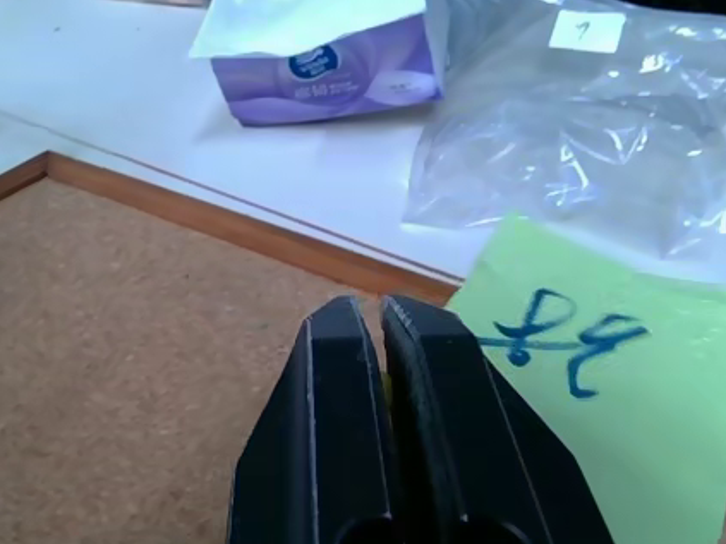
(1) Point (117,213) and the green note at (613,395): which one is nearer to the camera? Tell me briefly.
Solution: Pretty sure it's the green note at (613,395).
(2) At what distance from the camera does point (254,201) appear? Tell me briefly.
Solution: I'd estimate 327 millimetres.
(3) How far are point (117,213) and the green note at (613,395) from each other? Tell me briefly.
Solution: Looks like 216 millimetres.
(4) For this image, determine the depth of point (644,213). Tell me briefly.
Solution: Roughly 303 millimetres from the viewpoint.
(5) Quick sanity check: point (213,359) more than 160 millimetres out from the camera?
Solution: yes
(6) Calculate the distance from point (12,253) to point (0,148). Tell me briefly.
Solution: Around 128 millimetres.
